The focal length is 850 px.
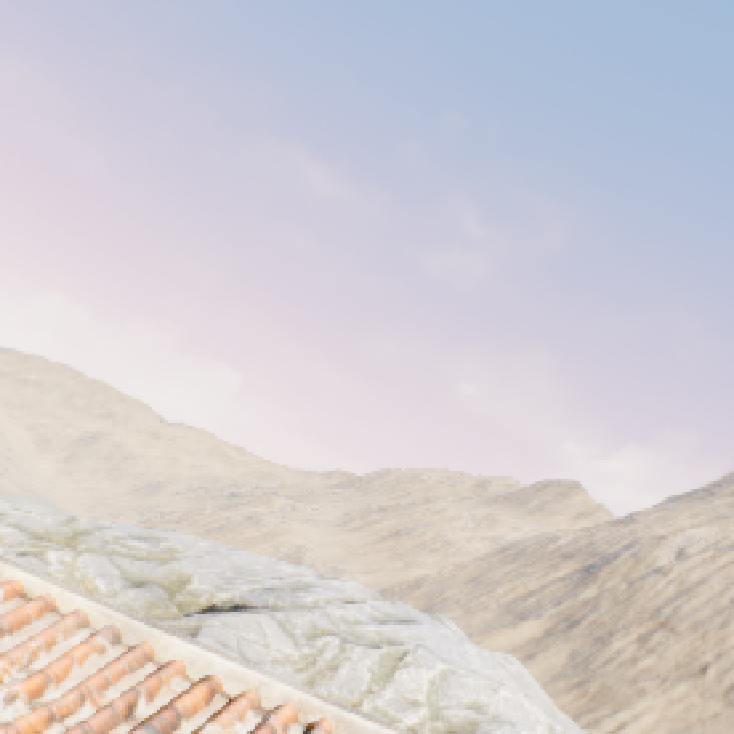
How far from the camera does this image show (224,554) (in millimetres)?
17518

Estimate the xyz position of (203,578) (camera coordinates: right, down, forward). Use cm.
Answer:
(-303, 402, 1528)

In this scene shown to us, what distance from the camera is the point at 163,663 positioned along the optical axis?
3.85 m

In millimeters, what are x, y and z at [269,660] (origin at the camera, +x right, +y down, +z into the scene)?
(-1513, 4651, 12647)

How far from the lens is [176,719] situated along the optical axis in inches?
130

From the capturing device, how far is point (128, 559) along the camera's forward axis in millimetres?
14970

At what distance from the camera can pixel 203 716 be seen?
3.47 m

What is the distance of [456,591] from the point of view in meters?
61.3

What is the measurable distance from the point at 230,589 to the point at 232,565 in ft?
5.49

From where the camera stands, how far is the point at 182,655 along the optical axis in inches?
152

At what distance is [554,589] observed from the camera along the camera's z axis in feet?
182

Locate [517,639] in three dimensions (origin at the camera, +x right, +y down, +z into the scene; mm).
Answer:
(8838, 16375, 48171)

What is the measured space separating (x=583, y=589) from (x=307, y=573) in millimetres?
39310

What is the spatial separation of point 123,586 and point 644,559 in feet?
157

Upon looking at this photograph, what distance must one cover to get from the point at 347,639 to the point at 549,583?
4638cm

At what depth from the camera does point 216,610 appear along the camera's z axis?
541 inches
